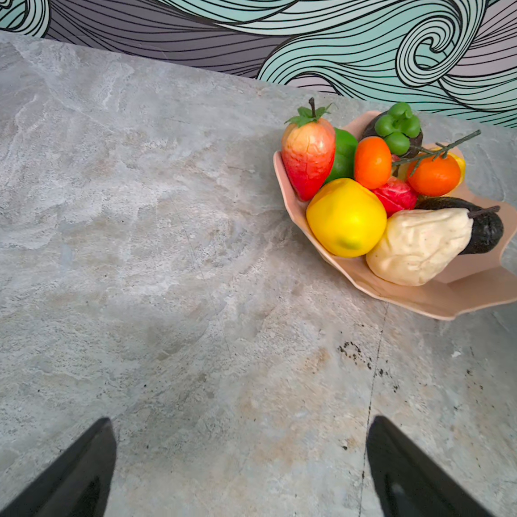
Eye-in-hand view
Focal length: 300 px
### Am I right that the big yellow fruit @ (x=347, y=218) is wider than 3.5 centimetres? (Y/N)
Y

### What is the distance between the camera and the fruit bowl @ (x=475, y=283)? No need to be exact.
about 28 centimetres

### Need depth of the big yellow fruit @ (x=347, y=218) from the camera. No need to be exact.
about 25 centimetres

### Calculate the distance from the red fruit @ (x=308, y=145) to the fruit bowl @ (x=475, y=283). No need to be exact.
about 20 centimetres

### Range to the red fruit @ (x=308, y=145)? No need to be exact.
about 26 centimetres

